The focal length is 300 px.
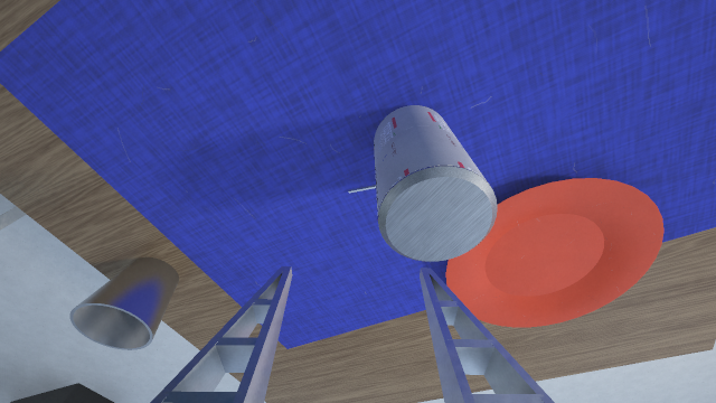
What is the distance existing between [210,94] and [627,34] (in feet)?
1.063

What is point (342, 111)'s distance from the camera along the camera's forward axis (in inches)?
10.00

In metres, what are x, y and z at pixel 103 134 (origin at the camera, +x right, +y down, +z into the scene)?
(-0.231, -0.061, 0.271)

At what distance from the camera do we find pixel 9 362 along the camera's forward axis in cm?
181.3

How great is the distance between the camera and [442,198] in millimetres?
156

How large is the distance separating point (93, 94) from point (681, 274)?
2.086ft

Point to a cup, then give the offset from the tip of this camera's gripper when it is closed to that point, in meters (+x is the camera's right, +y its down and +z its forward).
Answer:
[133,297], offset (-0.227, 0.071, 0.193)

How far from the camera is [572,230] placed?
12.27 inches

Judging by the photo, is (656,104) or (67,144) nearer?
(656,104)

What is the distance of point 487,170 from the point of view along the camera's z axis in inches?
11.07

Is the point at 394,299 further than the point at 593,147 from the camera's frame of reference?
Yes

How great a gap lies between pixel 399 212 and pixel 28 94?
33.0 cm

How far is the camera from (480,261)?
0.335 metres

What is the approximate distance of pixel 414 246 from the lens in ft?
0.572

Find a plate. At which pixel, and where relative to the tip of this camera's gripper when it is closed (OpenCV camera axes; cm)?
(558,253), offset (22.3, 3.2, 22.0)

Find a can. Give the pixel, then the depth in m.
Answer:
[429,188], 0.153 m

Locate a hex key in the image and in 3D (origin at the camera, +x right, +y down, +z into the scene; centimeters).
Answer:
(361, 188), at (0.4, -1.3, 29.2)

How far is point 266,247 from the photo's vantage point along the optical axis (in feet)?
1.117

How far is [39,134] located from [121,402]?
2.682 meters

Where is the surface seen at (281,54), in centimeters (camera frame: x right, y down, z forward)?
(-6.0, -11.4, 23.1)
